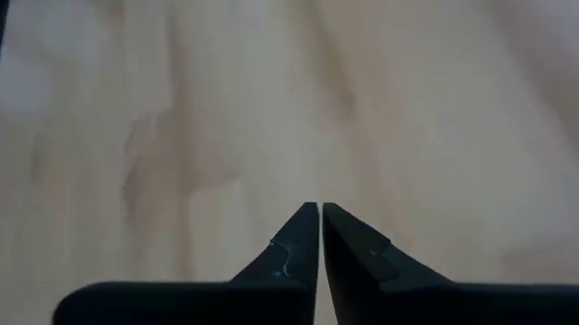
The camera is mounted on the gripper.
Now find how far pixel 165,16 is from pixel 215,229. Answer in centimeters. 20.7
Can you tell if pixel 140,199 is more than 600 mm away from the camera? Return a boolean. false
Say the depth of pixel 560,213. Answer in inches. 6.8
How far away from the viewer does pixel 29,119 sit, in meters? 0.286
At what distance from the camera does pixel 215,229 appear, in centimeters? 21.3
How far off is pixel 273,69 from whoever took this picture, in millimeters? 244
